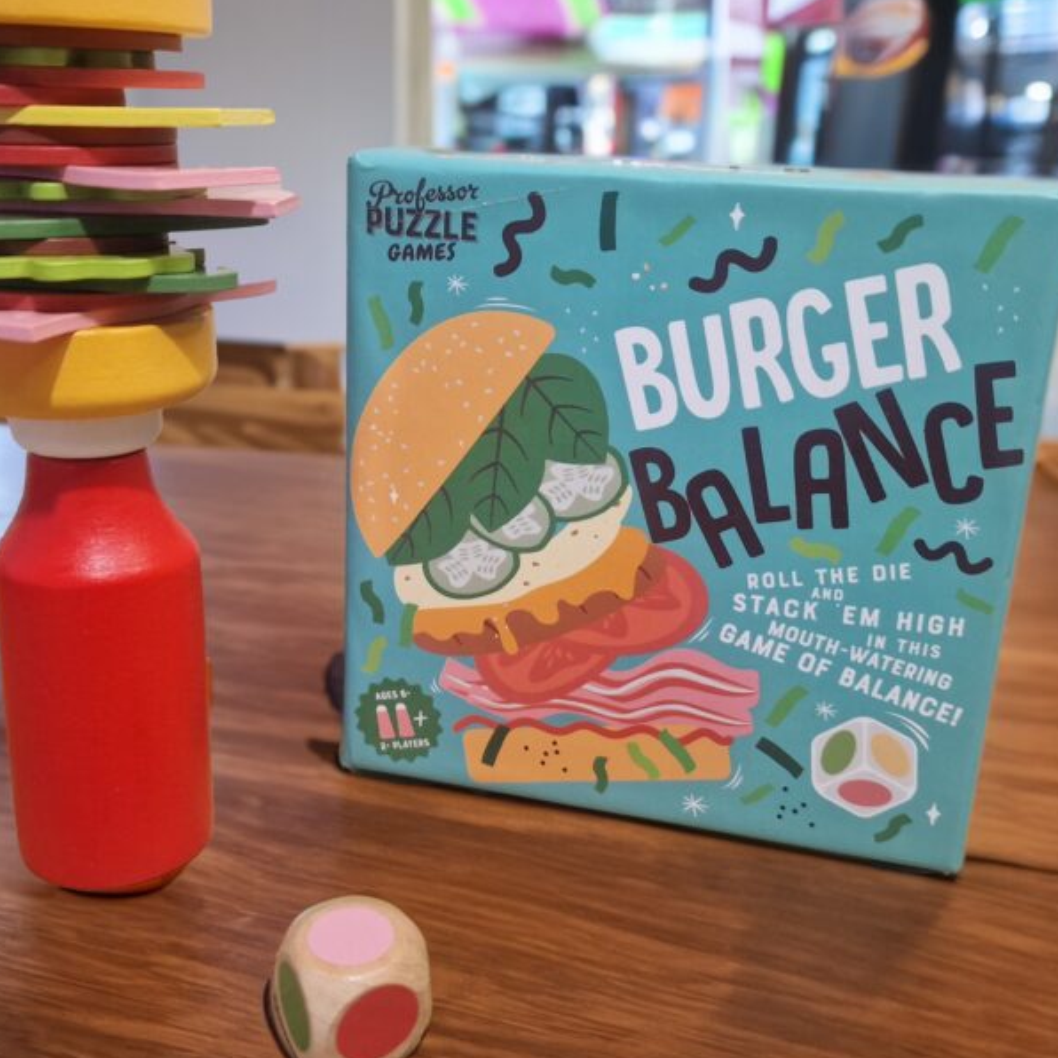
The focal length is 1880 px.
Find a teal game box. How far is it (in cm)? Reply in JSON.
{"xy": [693, 487], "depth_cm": 42.1}
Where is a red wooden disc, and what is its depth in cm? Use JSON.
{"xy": [52, 36], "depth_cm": 36.6}
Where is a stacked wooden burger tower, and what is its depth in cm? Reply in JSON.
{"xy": [78, 348], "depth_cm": 36.7}
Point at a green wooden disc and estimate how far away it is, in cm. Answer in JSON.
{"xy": [27, 224], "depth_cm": 36.2}
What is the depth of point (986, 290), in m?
0.391
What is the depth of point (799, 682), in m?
0.425
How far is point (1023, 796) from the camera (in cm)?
46.2
